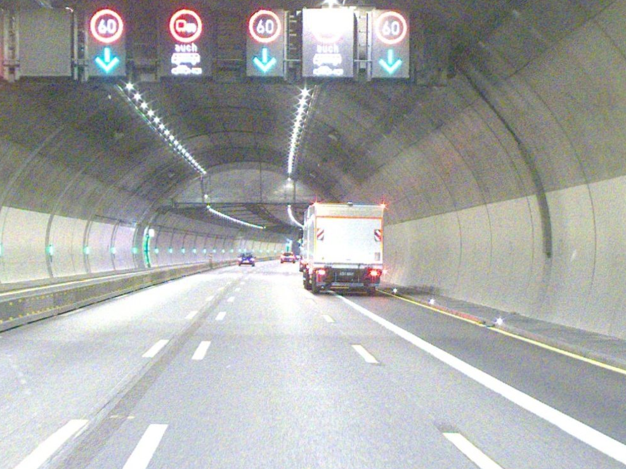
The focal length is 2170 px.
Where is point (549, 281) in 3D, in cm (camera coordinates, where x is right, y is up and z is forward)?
(591, -116, 5436)

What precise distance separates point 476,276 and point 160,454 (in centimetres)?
5808

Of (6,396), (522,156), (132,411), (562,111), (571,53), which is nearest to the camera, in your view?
(132,411)

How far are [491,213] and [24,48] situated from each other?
25226 millimetres

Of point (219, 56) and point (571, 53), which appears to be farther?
point (219, 56)

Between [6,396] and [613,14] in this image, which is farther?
[613,14]

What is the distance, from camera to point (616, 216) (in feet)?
145

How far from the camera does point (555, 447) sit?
18.1 m

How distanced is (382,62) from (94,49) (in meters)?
6.24

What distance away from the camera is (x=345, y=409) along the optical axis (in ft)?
70.9

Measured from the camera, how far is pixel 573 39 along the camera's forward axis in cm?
3860

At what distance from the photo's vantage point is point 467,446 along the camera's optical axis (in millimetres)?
17836

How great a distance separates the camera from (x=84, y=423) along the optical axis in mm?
18643

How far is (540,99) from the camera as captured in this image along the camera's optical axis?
47.1 metres

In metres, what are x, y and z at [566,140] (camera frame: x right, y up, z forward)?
(5.53, 2.04, 47.57)

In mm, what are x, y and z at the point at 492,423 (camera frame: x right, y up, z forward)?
(1679, -1759, 20308)

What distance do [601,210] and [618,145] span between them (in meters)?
4.66

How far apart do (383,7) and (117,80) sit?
6064 mm

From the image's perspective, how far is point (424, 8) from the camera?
48004 mm

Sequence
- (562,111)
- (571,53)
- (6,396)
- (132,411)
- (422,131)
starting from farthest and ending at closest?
(422,131)
(562,111)
(571,53)
(6,396)
(132,411)

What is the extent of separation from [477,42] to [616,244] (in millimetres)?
5943

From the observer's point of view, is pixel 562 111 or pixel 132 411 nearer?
pixel 132 411

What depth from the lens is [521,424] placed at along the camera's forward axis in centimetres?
2046
